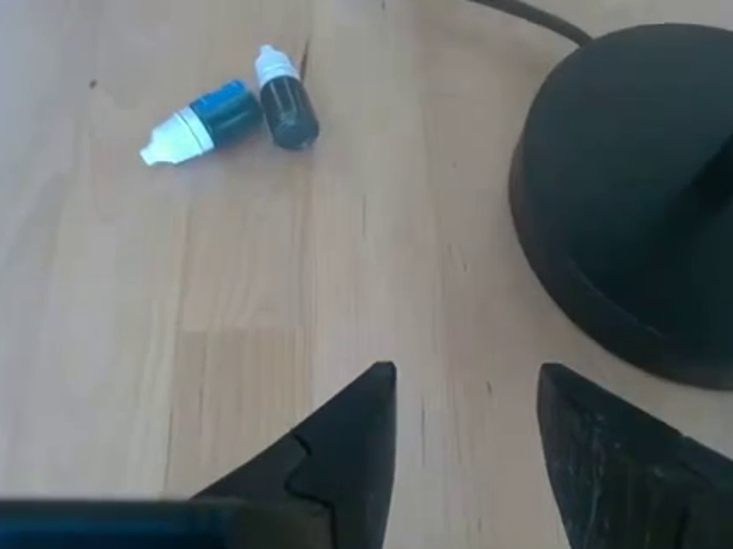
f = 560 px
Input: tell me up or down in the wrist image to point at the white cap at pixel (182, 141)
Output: up
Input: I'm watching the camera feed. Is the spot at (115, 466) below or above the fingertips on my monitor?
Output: below
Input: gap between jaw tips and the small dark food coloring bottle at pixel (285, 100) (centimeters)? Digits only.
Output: 15.5
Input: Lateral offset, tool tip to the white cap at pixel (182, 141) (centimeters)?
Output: left: 9.8
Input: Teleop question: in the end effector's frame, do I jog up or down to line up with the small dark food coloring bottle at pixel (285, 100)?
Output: up
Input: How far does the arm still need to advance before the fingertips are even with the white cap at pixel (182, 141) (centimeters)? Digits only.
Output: 12.2
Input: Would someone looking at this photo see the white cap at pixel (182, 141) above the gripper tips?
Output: yes
